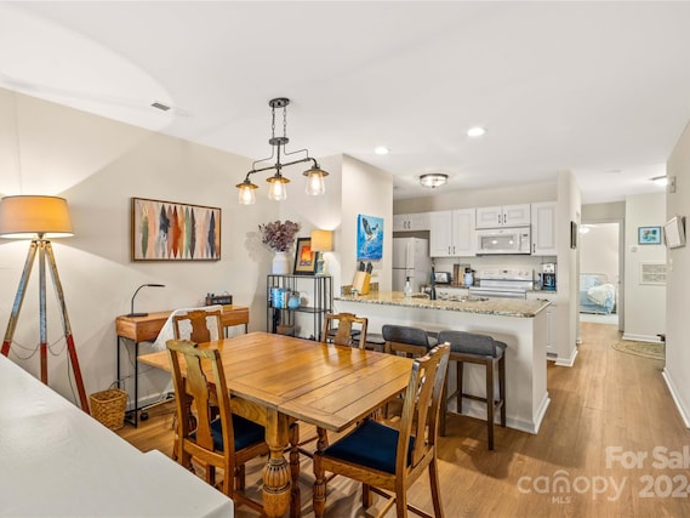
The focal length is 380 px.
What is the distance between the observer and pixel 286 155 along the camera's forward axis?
4215 mm

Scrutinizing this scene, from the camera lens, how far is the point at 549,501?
213 centimetres

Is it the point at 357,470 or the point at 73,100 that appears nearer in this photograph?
the point at 357,470

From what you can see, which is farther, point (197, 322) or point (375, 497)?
point (197, 322)

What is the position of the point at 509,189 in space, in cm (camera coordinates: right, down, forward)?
(251, -105, 579)

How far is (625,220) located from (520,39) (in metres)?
6.03

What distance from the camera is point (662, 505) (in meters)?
2.12

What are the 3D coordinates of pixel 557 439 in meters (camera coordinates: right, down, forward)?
(1.58, 1.35, 2.84)

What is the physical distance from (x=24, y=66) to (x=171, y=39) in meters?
1.08

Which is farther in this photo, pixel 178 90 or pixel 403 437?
pixel 178 90

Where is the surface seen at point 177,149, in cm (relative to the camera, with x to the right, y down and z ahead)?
(-162, -105, 366)

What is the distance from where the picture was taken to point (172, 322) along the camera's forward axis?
2.88 metres

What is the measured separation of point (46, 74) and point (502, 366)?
3.73 meters

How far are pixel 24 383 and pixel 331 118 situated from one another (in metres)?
2.61

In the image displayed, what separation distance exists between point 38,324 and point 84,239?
0.71m

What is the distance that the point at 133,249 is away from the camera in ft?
10.9

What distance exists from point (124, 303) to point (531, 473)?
335 cm

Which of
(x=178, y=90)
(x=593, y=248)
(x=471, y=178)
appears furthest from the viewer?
(x=593, y=248)

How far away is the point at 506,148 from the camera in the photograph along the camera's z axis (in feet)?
12.8

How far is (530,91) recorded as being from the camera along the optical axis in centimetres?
263

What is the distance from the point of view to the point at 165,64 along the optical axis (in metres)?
2.29

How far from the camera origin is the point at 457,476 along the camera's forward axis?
7.77 feet

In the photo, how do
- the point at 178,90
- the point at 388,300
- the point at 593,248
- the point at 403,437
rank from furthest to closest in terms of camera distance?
the point at 593,248, the point at 388,300, the point at 178,90, the point at 403,437
